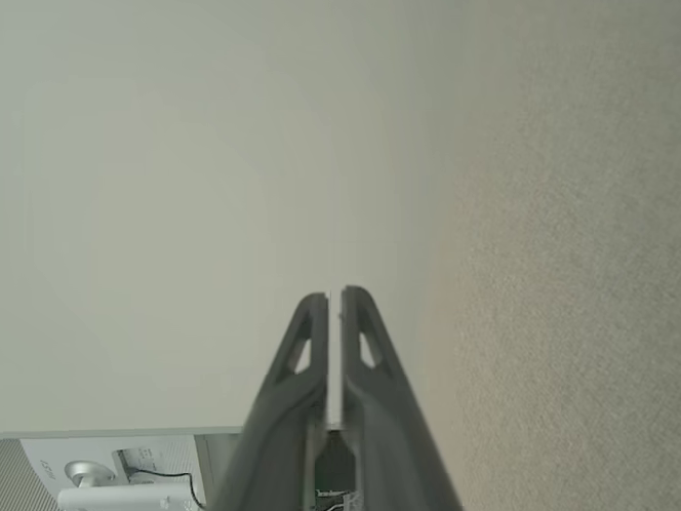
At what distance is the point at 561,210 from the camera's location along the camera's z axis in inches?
8.91

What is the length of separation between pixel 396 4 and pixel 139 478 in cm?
146.0

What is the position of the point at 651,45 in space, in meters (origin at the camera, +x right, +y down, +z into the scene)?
(0.105, -0.071, 0.165)

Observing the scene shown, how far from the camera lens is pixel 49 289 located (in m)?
0.831

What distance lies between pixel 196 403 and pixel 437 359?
0.704 m

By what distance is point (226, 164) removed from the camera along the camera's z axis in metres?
0.747

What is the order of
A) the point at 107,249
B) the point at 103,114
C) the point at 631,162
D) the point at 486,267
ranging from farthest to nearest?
1. the point at 107,249
2. the point at 103,114
3. the point at 486,267
4. the point at 631,162

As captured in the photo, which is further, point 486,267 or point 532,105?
point 486,267

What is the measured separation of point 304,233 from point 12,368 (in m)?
0.588

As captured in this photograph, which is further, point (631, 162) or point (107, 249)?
point (107, 249)

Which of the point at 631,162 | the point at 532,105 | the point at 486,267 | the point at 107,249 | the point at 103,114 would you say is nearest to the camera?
the point at 631,162

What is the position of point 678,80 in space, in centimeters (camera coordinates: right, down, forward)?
(10.6, -5.5, 15.6)

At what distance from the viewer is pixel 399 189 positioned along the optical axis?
788 mm

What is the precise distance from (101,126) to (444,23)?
50.1cm

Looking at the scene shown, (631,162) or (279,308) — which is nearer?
(631,162)

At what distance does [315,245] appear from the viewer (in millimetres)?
832

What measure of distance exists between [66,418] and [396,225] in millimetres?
744

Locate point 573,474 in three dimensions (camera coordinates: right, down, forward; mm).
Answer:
(101, 95, 227)

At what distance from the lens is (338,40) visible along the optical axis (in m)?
0.665

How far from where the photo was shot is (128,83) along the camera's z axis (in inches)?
26.48

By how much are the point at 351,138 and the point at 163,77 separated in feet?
0.908

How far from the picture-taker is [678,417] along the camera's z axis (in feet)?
0.543

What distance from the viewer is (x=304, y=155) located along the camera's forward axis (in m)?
0.748
